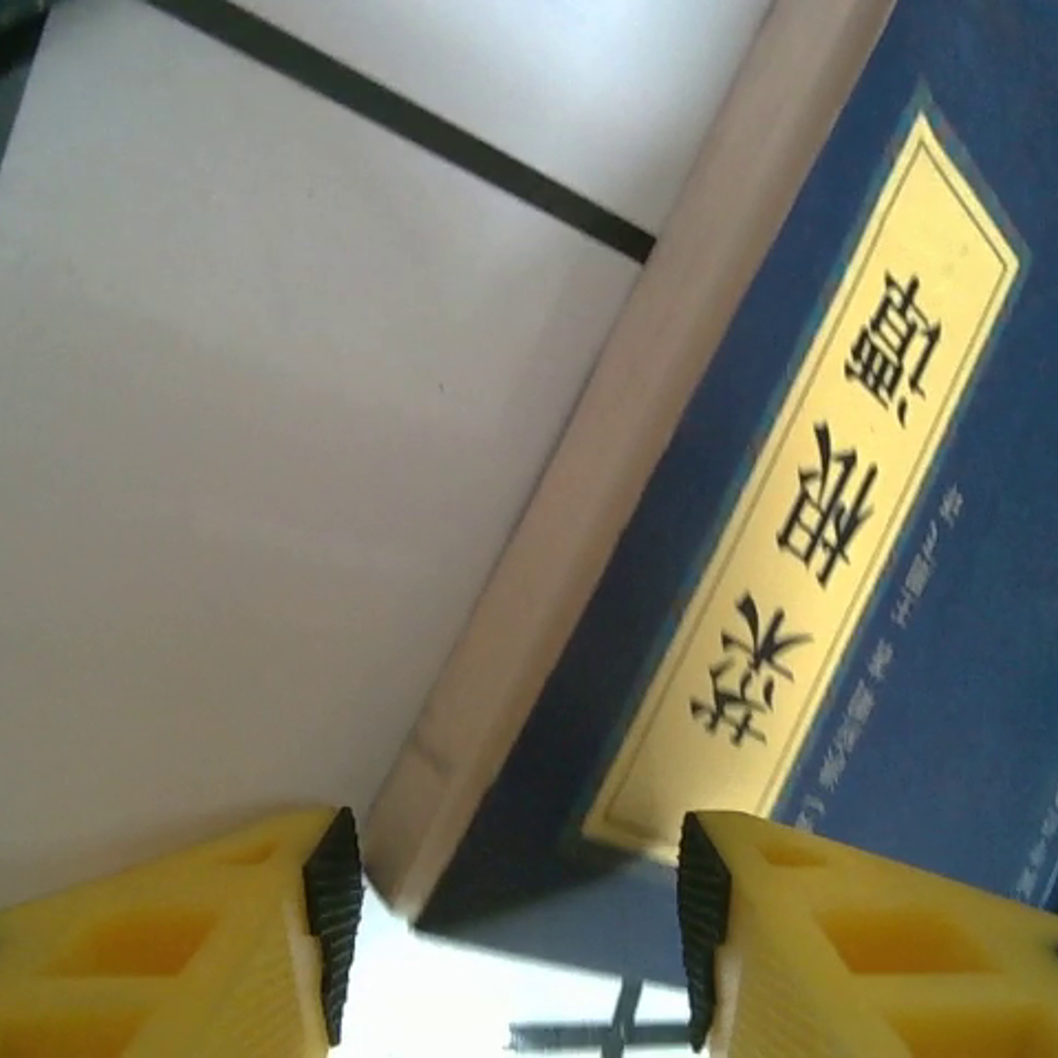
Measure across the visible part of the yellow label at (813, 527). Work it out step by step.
Actual size ≈ 8.9 cm
Endpoints: (659, 855), (971, 191)
Size in pixels = √((971 - 659)² + (855 - 191)²) = 734 px
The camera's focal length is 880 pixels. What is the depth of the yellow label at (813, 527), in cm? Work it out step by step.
Distance = focal length × actual size / size in pixels = 880 × 8.9 / 734 = 10.7 cm
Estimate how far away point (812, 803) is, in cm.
10.8
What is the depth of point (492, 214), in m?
0.096
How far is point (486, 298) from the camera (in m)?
0.097
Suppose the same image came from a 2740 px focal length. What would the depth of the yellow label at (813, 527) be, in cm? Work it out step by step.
Distance = focal length × actual size / size in pixels = 2740 × 8.9 / 734 = 33.2 cm
